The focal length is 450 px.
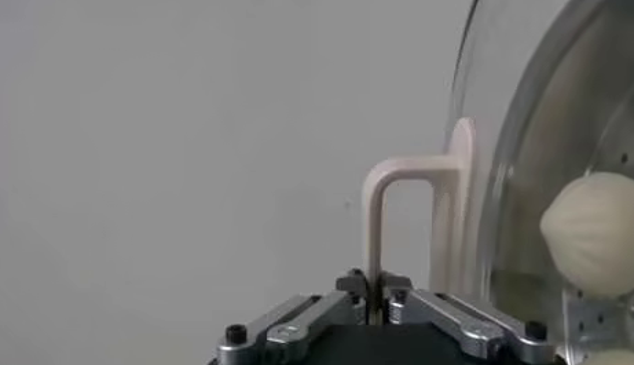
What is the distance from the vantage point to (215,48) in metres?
0.53

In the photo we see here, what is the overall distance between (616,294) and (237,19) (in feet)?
1.48

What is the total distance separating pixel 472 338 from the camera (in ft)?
0.49

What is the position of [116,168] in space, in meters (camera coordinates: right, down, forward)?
(-0.241, -0.017, 0.560)

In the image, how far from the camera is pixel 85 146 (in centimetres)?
55.6

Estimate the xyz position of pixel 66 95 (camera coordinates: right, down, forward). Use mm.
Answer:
(-292, -102, 545)

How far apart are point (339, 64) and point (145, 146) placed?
251mm

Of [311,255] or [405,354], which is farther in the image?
[311,255]

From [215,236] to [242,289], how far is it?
0.254ft

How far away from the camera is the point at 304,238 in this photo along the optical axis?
56.3cm

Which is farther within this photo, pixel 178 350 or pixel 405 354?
pixel 178 350

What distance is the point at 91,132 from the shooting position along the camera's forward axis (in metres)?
0.55

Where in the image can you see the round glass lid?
[523, 124]

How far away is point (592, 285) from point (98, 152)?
1.733ft

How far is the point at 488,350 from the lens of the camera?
0.14 metres

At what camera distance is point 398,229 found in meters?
0.56

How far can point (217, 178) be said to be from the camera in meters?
0.56
